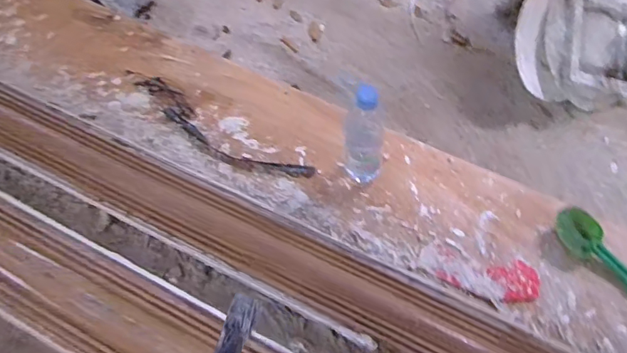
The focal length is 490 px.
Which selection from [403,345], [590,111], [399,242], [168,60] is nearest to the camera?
[403,345]

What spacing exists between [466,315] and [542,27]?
1433 mm

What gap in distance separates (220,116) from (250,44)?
1.291m

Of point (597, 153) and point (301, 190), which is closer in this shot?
point (301, 190)

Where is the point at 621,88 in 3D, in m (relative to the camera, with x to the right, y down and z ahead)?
(1.172, -0.332, 1.756)

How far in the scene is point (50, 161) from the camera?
3.156 feet

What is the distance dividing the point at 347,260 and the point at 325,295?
6.8cm

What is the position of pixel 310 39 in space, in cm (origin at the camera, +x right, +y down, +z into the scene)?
(-0.6, -62.4, 223.9)

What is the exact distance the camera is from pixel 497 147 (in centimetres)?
191.4

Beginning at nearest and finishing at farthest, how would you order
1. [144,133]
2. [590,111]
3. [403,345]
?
[403,345] → [144,133] → [590,111]

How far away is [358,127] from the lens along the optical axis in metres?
0.880

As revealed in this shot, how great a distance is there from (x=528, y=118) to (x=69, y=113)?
1625 millimetres

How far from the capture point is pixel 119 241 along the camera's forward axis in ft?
2.842

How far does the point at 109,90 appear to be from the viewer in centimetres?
105.0

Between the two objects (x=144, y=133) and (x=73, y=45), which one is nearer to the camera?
(x=144, y=133)

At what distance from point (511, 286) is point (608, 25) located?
4.863 ft

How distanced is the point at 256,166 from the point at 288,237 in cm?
17.2

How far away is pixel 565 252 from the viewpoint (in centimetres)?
79.9

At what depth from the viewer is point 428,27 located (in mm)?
2163

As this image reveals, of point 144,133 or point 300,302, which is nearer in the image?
point 300,302

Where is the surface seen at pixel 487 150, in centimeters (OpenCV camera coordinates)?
(70.5, -10.3, 190.7)

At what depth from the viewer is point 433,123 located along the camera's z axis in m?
1.992

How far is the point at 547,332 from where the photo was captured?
75.0 centimetres
